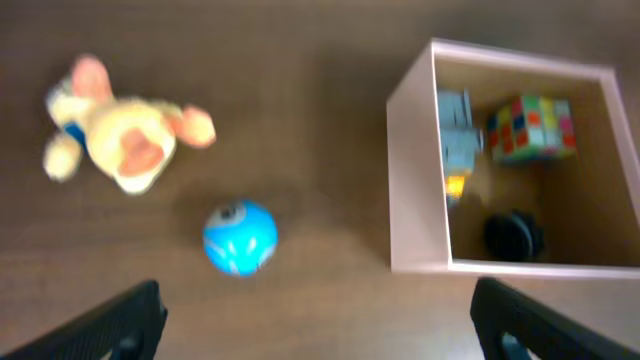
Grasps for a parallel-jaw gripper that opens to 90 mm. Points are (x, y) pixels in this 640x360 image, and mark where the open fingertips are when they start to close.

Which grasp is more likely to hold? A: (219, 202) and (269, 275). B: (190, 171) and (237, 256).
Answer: A

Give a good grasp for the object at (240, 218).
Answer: [[197, 264], [284, 216]]

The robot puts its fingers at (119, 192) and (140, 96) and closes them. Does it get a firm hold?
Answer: Yes

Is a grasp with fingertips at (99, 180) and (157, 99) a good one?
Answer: Yes

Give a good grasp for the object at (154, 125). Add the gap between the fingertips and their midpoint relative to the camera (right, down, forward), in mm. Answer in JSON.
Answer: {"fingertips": [[109, 188], [138, 96]], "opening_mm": 83, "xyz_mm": [-163, -34, 266]}

